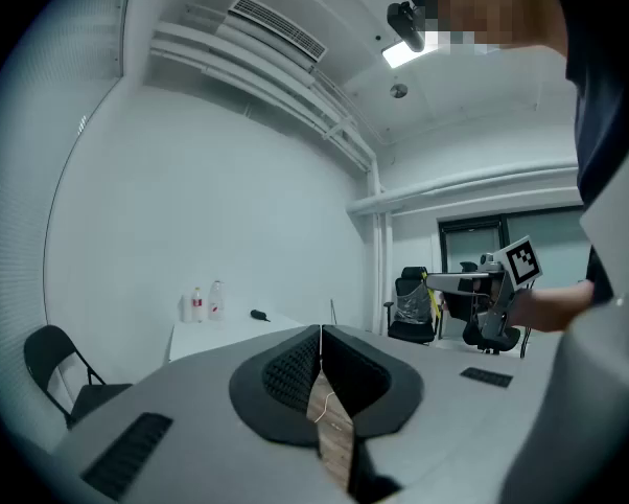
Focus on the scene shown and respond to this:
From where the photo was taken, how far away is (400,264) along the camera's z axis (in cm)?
224.4

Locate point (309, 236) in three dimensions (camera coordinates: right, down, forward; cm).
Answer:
(-5.7, -18.3, 188.7)

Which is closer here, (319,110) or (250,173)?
(250,173)

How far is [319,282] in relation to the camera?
1933 mm

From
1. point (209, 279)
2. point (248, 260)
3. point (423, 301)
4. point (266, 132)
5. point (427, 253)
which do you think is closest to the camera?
point (209, 279)

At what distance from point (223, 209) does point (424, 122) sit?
3247 mm

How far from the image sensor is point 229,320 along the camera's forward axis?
3.606 ft

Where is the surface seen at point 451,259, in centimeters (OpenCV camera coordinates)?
(210.3, 13.2, 194.6)

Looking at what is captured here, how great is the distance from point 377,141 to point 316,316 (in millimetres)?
3000

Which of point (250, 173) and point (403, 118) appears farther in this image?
point (403, 118)

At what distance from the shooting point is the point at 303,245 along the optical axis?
180.4cm

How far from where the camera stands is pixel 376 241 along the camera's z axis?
2.386 metres

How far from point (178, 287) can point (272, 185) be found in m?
1.268

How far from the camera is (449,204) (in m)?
1.773

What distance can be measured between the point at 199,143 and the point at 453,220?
3.239 m

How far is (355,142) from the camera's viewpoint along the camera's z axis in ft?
6.460

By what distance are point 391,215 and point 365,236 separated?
0.605m

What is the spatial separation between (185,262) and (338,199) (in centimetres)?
209.5

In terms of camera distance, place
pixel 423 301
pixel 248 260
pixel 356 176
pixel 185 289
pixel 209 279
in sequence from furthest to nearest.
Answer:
pixel 356 176, pixel 423 301, pixel 248 260, pixel 209 279, pixel 185 289

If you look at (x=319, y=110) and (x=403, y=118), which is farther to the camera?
(x=403, y=118)

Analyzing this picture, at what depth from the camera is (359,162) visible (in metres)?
2.347

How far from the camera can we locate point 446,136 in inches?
65.05

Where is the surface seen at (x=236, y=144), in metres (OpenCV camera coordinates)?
(-0.778, -1.053, 1.291)
